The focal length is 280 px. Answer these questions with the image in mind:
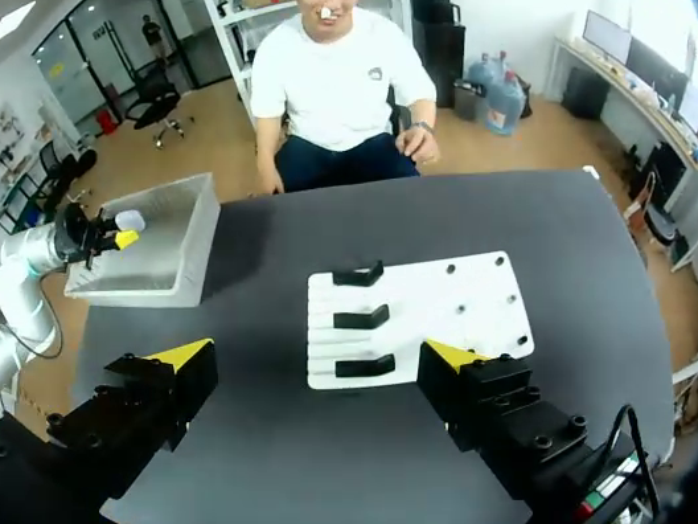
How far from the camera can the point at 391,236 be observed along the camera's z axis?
16.71 inches

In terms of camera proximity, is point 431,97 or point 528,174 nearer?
point 528,174

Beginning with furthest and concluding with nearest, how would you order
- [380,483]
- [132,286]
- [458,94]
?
[458,94]
[132,286]
[380,483]

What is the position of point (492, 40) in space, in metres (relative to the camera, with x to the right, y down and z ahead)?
(1.260, -1.810, 1.554)

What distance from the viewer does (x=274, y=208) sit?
48.4cm

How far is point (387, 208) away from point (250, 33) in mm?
2014

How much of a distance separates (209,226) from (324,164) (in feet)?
1.70

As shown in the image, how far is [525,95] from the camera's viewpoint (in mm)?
1569

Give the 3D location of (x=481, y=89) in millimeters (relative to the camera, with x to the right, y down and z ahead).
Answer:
(986, -1213, 1568)

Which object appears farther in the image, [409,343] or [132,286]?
[132,286]

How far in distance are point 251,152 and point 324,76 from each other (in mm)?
1439

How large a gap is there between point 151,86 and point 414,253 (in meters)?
2.97

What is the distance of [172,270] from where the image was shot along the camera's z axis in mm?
439

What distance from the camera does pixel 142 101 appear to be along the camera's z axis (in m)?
1.87

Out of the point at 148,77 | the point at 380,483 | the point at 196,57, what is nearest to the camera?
the point at 380,483

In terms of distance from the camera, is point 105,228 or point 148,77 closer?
point 105,228

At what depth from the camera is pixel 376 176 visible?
2.816 feet

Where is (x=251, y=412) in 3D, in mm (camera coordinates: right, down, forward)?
(-120, 195, 307)

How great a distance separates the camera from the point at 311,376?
32.4 centimetres

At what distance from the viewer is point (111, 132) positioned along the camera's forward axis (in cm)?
290.4

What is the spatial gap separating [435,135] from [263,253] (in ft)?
5.57

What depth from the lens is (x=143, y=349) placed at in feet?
1.16

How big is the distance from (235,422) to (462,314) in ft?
1.07
